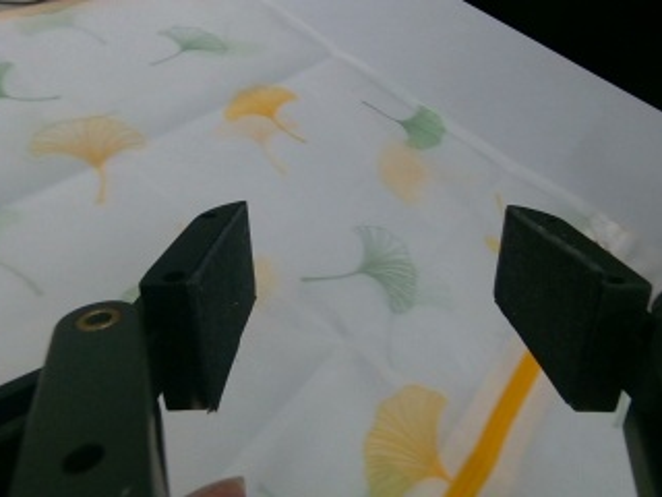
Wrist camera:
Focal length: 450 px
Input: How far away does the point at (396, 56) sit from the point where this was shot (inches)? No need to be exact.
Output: approximately 15 inches
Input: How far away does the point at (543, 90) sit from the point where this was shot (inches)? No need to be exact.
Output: approximately 16 inches
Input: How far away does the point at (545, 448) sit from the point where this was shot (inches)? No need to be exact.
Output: approximately 7 inches
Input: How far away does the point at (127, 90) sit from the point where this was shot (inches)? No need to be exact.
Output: approximately 11 inches
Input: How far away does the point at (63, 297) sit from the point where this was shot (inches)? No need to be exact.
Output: approximately 8 inches
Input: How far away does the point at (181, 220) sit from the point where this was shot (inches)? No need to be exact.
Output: approximately 9 inches
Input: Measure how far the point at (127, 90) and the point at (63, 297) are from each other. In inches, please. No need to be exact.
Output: approximately 6 inches
